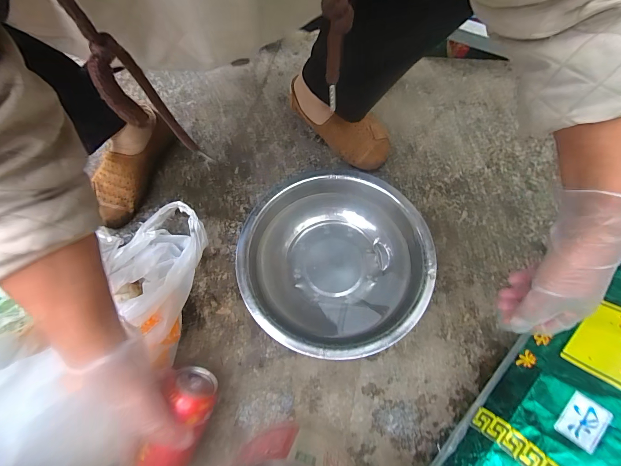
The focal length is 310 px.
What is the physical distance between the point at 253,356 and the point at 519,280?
1.196ft

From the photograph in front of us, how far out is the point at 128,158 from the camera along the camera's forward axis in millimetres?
518

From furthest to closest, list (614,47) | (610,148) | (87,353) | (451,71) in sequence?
(451,71), (87,353), (610,148), (614,47)

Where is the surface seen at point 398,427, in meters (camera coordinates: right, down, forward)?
(0.119, 0.262, 0.411)

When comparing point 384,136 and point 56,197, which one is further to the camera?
point 384,136

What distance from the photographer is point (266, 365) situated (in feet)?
1.46

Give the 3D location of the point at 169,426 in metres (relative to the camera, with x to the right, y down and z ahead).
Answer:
(-0.147, 0.202, 0.320)

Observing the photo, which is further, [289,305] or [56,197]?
[289,305]

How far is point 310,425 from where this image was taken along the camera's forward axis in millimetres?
414

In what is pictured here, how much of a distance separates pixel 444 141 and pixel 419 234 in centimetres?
25.2

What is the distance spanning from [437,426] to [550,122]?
1.259 feet

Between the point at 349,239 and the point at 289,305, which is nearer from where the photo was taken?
the point at 289,305

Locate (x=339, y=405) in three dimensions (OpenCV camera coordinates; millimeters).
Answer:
(40, 238, 422)

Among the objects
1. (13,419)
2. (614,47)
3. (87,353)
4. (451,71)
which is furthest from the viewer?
(451,71)

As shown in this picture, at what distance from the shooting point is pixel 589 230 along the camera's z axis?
25.0cm

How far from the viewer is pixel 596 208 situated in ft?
0.81

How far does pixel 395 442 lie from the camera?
404mm

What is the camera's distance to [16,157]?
0.21 meters

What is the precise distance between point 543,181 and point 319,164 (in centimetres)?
40.9

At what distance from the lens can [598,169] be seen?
0.824 feet

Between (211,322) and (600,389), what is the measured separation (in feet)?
1.61

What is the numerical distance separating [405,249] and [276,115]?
0.38m

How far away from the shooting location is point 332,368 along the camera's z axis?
442mm
